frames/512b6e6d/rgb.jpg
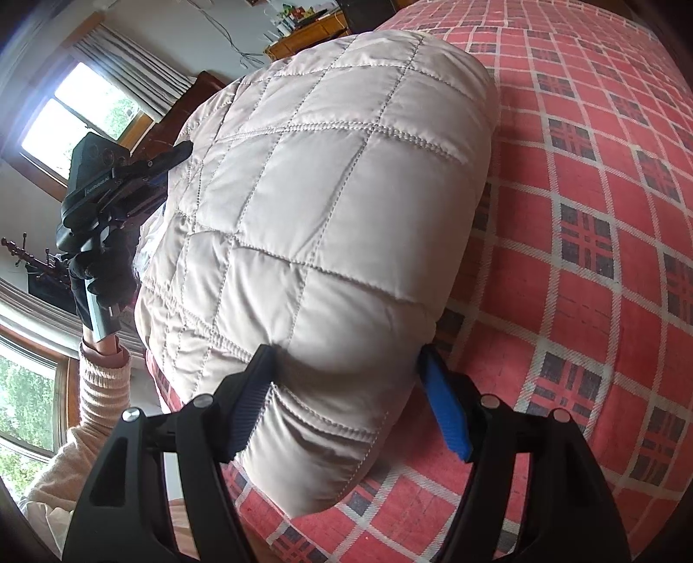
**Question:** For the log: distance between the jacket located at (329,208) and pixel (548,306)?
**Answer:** 145 millimetres

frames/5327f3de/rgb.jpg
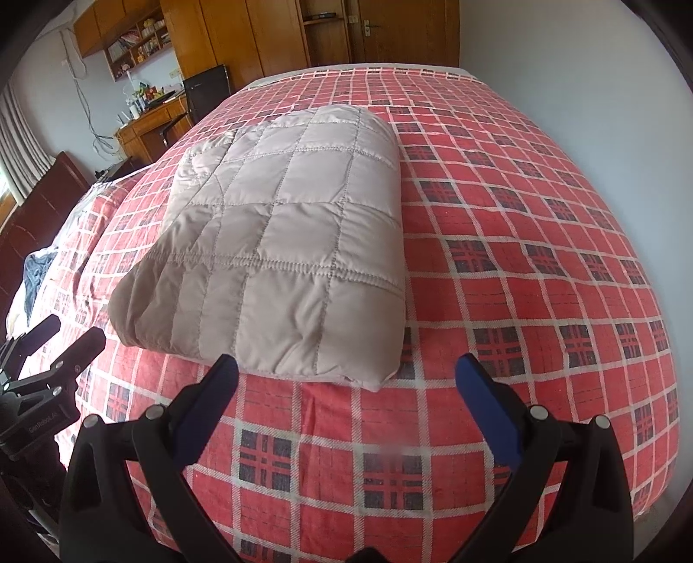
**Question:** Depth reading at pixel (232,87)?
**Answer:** 1568 millimetres

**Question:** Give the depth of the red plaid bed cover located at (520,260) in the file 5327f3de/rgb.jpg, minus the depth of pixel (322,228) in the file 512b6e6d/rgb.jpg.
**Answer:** 93 millimetres

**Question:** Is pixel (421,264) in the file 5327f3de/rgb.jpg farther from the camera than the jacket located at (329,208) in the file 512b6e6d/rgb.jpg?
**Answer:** yes

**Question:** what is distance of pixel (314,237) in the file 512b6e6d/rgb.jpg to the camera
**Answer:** 134 millimetres

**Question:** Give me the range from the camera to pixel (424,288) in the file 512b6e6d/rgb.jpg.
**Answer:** 123 millimetres

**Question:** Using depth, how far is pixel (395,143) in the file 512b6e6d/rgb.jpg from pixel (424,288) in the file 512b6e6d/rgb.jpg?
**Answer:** 76 millimetres

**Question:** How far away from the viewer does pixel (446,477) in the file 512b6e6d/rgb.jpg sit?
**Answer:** 127 millimetres

